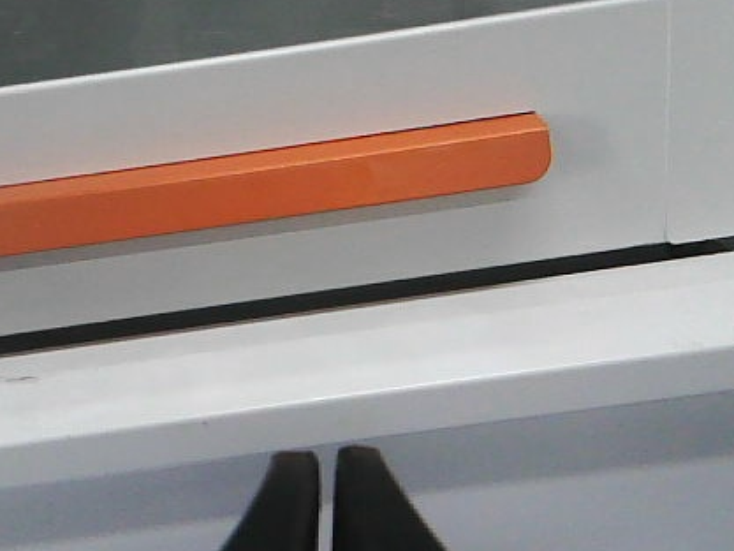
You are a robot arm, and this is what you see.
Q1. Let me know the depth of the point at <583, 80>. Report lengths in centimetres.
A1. 35

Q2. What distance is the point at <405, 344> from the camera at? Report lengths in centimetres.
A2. 35

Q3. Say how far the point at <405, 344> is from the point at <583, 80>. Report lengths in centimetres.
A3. 13

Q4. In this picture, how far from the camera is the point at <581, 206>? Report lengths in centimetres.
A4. 37

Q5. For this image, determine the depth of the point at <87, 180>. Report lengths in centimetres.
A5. 34

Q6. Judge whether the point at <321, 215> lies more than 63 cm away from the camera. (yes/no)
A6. No

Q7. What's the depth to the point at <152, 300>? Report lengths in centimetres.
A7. 37

